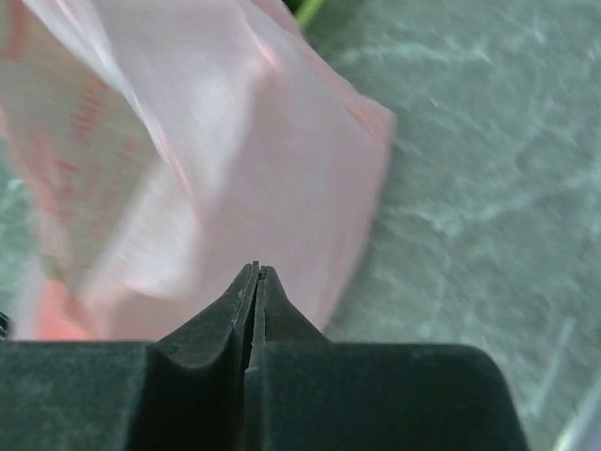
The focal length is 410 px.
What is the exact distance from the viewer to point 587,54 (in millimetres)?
455

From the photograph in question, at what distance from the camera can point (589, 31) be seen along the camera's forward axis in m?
0.46

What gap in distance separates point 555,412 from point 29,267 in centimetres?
54.3

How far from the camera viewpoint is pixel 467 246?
42.2cm

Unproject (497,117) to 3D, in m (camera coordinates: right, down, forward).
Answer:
(0.207, -0.114, 0.442)

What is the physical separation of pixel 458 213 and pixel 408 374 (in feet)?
1.39

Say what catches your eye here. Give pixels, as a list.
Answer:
- bag [197,141]

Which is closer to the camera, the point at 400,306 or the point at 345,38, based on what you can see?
the point at 400,306

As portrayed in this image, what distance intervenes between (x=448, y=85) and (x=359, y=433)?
474mm

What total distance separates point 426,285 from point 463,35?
276 mm

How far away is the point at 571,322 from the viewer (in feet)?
1.36

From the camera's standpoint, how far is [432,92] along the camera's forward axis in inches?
17.49

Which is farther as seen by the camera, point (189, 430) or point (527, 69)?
point (527, 69)

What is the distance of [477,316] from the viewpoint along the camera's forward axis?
412 millimetres

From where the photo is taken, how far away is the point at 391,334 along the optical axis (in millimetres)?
407

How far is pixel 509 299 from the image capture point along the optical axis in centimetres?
41.5

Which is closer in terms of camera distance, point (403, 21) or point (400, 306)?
point (400, 306)

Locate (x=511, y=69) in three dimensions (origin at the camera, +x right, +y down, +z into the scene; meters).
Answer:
(0.226, -0.169, 0.450)
